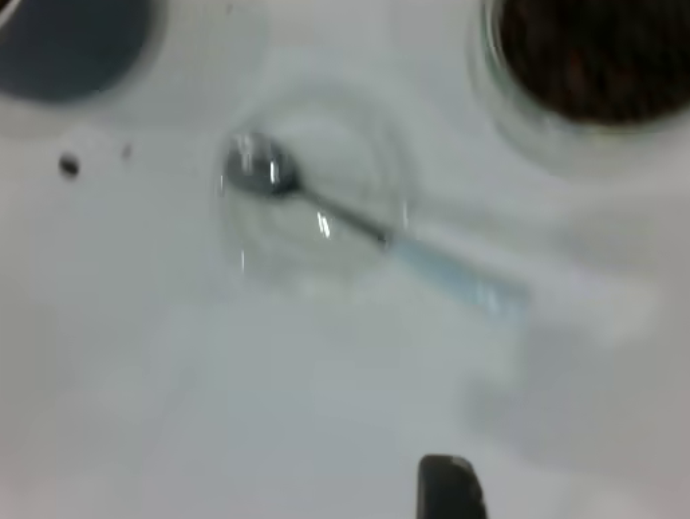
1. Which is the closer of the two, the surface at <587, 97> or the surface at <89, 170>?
the surface at <587, 97>
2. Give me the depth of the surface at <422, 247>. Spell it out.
thirty-five centimetres
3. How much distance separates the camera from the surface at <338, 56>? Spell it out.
thirty-five centimetres
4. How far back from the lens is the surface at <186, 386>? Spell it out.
thirty-seven centimetres
